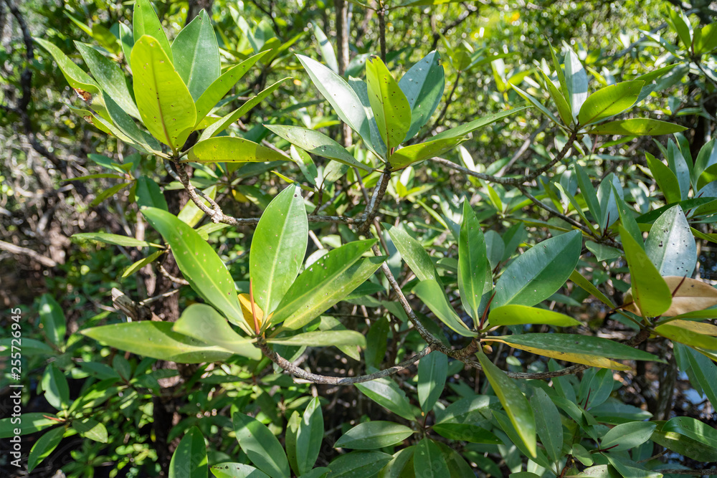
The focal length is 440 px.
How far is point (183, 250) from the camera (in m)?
0.305
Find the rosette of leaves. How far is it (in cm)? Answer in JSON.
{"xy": [382, 113], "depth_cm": 35.4}
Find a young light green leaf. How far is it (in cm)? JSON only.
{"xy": [156, 342], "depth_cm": 29.6}
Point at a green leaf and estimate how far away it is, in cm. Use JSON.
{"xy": [579, 346], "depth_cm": 31.0}
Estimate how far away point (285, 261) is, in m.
0.363
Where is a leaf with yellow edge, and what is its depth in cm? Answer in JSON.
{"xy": [571, 357], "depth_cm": 31.4}
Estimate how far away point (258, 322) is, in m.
0.356
